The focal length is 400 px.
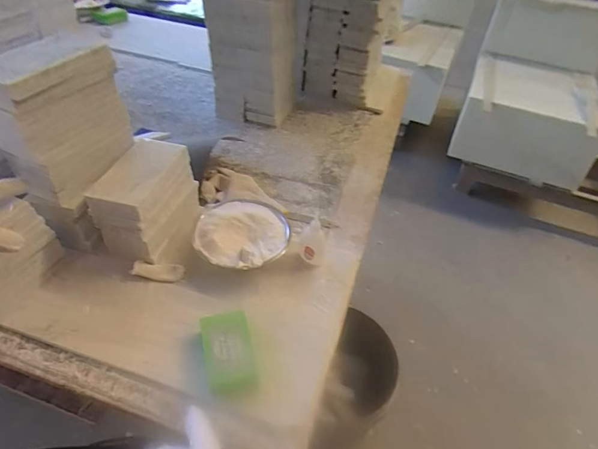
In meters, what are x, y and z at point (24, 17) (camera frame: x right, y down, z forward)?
(-0.523, -0.394, 0.756)

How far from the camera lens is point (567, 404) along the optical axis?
1.280m

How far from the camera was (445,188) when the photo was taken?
1.857 meters

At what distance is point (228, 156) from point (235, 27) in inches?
9.65

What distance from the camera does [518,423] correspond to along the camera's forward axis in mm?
1261

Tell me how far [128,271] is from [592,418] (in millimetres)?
1459

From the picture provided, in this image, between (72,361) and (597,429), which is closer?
(72,361)

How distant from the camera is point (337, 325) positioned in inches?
22.06

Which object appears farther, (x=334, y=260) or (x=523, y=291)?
(x=523, y=291)

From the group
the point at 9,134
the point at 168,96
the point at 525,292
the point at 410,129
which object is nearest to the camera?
the point at 9,134

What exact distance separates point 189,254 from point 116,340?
157mm

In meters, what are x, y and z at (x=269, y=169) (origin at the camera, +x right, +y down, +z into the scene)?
(-0.060, -0.111, 0.801)

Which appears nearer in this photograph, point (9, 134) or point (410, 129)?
point (9, 134)

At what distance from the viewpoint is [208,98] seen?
3.139ft

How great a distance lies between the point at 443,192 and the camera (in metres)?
1.861

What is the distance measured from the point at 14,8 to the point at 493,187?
1795mm

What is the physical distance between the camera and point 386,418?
121.7cm

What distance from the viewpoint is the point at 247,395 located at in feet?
1.565

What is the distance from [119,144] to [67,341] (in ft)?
0.911

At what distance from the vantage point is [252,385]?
478 millimetres

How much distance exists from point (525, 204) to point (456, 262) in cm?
42.0

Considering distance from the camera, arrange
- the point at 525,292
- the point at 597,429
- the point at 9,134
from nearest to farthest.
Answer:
the point at 9,134 < the point at 597,429 < the point at 525,292

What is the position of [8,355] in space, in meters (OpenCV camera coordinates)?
(-0.363, 0.163, 0.495)
